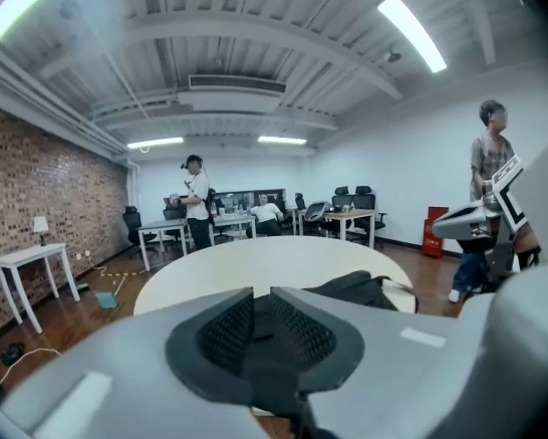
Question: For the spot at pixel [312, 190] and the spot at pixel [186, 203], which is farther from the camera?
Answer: spot at pixel [312, 190]

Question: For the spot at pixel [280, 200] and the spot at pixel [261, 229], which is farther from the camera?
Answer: spot at pixel [280, 200]

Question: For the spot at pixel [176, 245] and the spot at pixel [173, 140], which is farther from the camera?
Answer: spot at pixel [176, 245]

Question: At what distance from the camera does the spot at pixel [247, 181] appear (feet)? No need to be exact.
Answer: 14

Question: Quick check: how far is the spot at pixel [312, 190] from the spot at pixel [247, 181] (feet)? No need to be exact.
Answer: 7

